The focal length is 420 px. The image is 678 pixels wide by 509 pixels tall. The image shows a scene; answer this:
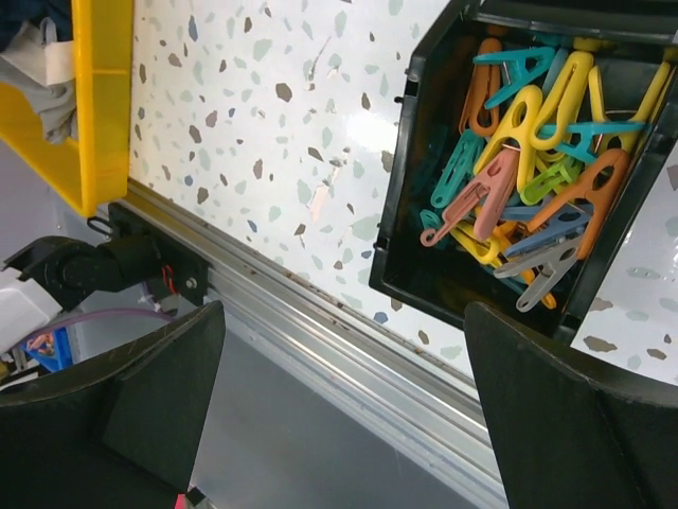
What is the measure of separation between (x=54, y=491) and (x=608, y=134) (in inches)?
10.35

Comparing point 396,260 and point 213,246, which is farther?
point 213,246

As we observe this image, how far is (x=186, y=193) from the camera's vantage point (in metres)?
0.484

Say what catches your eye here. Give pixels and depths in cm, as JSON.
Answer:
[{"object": "aluminium rail", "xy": [350, 350], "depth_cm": 41.5}]

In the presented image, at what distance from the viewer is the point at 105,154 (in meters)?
0.492

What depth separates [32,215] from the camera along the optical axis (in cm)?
68.4

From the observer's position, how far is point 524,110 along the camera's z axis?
0.238 meters

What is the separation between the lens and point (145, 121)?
0.482 meters

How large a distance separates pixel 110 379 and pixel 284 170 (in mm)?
325

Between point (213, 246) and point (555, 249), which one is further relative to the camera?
point (213, 246)

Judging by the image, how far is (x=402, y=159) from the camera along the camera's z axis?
0.230 metres

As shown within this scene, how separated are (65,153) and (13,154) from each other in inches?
4.59

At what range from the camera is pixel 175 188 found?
1.617ft

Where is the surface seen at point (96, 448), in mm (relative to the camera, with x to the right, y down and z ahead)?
(-44, 33, 73)

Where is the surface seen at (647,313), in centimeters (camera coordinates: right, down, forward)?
(18.7, 3.3, 25.6)

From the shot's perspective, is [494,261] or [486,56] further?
[494,261]

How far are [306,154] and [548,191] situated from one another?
0.676 ft

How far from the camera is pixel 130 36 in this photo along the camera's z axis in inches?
17.37
